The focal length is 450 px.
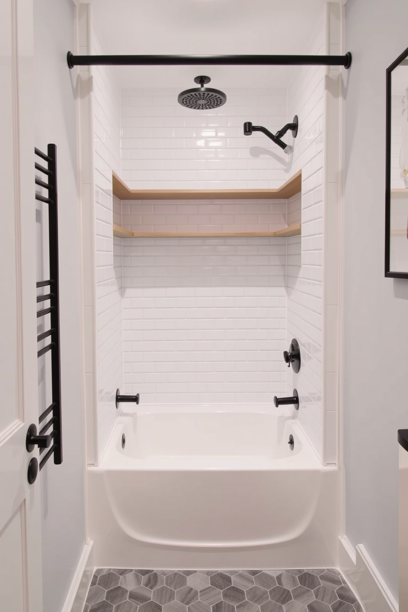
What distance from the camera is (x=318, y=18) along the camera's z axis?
7.02 ft

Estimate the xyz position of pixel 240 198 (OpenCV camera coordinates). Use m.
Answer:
(0.25, -0.73, 3.06)

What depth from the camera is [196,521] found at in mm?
2174

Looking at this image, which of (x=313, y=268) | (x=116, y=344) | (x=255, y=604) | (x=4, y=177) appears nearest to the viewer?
(x=4, y=177)

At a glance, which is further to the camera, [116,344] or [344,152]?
[116,344]

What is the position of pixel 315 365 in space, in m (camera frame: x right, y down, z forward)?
(0.57, 0.30, 2.28)

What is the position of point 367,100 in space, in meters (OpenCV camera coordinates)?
(0.63, -0.80, 1.75)

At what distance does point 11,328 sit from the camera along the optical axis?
968mm

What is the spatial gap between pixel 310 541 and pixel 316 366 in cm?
83

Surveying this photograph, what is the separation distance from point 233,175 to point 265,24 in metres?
0.99

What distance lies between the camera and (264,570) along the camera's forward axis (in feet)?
7.11

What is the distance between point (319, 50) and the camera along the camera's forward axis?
86.2 inches

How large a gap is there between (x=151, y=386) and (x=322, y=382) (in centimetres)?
140

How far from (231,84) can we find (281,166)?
0.62 meters

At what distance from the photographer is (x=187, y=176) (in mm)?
3082

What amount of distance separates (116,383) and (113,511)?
32.8 inches

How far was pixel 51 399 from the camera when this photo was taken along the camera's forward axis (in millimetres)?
1611

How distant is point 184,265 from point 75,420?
1.50 metres

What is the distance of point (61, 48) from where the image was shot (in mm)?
1824

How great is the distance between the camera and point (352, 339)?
1.98 meters

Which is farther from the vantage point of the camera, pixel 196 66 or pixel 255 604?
pixel 196 66

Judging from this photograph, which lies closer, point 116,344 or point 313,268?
point 313,268

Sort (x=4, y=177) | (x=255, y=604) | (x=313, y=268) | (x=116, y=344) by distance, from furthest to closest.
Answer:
(x=116, y=344) → (x=313, y=268) → (x=255, y=604) → (x=4, y=177)
